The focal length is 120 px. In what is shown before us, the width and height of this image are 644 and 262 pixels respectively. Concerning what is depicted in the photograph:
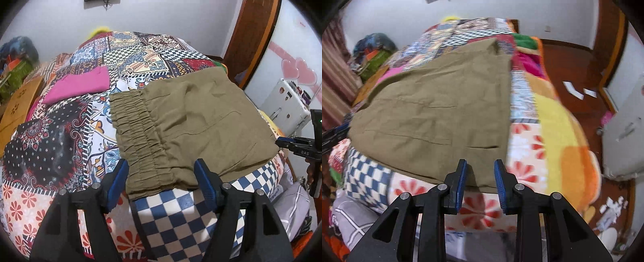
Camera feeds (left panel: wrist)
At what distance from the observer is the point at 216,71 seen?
32.5 cm

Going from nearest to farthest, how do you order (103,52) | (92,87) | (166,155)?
(166,155)
(92,87)
(103,52)

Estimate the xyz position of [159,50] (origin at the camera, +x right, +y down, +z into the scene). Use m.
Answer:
(-0.008, -0.351, 0.463)

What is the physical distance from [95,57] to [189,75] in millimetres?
472

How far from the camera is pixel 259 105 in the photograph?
105.2cm

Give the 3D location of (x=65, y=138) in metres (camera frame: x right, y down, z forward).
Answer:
(-0.188, 0.017, 0.189)

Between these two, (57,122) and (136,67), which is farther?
(136,67)

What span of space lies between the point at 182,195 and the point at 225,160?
0.07 metres

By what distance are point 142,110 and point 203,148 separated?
0.332 feet

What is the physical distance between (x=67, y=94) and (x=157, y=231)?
1.306 feet

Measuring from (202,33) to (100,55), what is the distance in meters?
1.78

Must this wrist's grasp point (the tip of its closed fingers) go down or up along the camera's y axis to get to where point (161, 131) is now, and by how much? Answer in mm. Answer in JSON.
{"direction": "up", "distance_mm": 32}

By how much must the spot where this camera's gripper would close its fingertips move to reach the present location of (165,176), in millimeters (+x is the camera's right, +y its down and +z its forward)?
(4, 14, -7)

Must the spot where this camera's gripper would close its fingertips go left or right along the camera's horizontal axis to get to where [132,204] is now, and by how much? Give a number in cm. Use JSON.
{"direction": "left", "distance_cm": 3.2}

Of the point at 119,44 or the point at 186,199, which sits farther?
the point at 119,44

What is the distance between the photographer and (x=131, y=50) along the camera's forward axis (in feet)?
1.65

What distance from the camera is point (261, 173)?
0.396 ft

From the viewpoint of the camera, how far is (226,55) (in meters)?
1.79

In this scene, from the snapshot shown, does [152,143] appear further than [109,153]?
No

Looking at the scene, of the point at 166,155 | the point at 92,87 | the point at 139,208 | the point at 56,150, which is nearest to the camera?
the point at 139,208

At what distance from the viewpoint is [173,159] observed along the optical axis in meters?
0.14

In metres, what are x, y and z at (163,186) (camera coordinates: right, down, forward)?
(0.001, 0.060, 0.122)

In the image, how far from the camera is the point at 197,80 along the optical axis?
29.5cm

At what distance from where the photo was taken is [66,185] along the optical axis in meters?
0.15

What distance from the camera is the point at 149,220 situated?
10.2cm

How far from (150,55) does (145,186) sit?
40.8 centimetres

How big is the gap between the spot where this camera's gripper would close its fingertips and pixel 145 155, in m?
0.02
